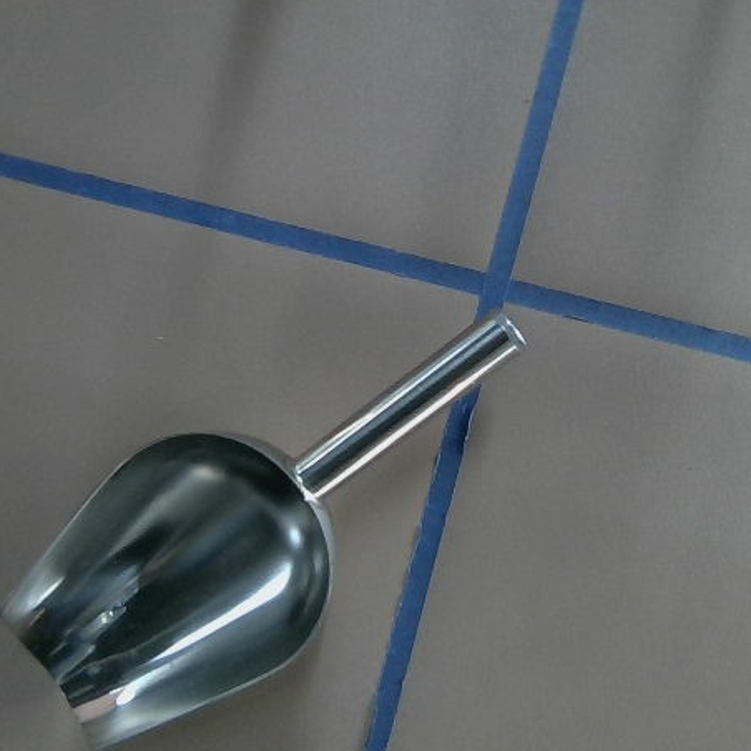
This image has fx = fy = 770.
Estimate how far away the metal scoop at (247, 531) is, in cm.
30.5
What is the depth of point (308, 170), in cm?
33.2
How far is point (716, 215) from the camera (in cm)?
32.1
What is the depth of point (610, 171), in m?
0.325
